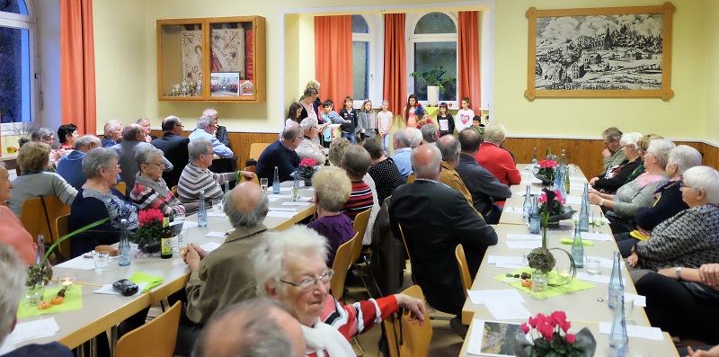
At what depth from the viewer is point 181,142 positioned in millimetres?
8016

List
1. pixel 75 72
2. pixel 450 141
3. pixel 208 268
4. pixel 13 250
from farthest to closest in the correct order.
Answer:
pixel 75 72 → pixel 450 141 → pixel 208 268 → pixel 13 250

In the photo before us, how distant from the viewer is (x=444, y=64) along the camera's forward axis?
46.8 feet

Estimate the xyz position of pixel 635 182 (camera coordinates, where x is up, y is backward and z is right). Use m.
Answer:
(-0.03, -5.55, 2.28)

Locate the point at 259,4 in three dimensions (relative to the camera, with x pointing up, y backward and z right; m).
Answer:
(2.81, -10.83, -1.61)

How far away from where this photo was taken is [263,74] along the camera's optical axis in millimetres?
10914

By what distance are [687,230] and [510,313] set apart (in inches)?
62.3

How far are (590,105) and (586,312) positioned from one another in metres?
7.65

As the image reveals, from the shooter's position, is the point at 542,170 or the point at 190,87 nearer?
the point at 542,170

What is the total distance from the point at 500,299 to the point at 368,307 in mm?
640

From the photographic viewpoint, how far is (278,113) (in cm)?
1104

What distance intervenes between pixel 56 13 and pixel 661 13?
836 cm

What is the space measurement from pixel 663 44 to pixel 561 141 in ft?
6.29

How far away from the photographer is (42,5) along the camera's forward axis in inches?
362

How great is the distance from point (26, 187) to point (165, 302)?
142cm

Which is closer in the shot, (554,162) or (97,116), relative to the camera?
(554,162)

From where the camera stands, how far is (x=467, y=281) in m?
3.42

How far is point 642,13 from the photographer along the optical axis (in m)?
9.45

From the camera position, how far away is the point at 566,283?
3.14 m

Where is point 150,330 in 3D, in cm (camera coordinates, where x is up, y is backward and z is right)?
(-56, -246, -77)

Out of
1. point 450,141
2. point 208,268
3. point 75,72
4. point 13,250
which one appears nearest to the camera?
point 13,250

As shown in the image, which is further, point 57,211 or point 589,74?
point 589,74

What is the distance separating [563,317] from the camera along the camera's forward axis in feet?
6.99
